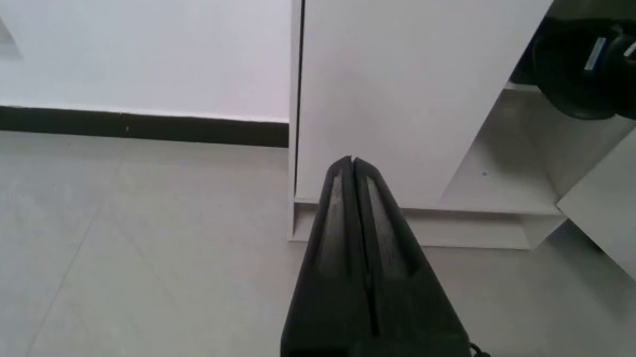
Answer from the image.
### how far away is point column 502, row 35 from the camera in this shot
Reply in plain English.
That's 15.8in.

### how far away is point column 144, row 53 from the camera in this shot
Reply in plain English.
That's 28.6in.

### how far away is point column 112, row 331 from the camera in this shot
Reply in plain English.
That's 23.6in.

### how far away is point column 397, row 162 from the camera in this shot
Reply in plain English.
That's 21.9in.

